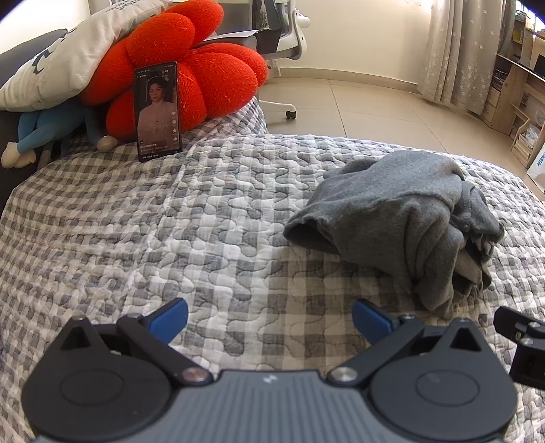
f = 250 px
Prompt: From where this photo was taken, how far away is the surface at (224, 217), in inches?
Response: It's roughly 10.1 in from the lens.

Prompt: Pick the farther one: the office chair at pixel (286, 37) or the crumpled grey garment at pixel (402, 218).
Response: That's the office chair.

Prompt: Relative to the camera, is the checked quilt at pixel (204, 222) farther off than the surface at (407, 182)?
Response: yes

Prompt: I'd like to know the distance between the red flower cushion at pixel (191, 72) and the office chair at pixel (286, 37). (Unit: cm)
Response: I'd say 68.8 cm.

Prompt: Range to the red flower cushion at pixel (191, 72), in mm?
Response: Roughly 351 mm from the viewpoint.

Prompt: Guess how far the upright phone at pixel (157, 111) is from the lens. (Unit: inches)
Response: Depth: 12.9 in.

